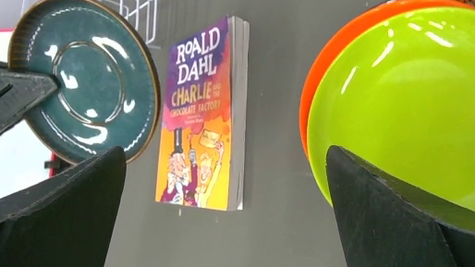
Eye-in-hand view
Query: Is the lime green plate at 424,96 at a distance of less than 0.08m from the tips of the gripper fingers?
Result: No
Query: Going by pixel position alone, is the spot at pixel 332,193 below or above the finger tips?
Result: Below
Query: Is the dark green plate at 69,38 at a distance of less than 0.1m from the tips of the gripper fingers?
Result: No
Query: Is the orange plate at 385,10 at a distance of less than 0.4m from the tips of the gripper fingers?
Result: Yes
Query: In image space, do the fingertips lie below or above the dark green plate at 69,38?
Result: Below
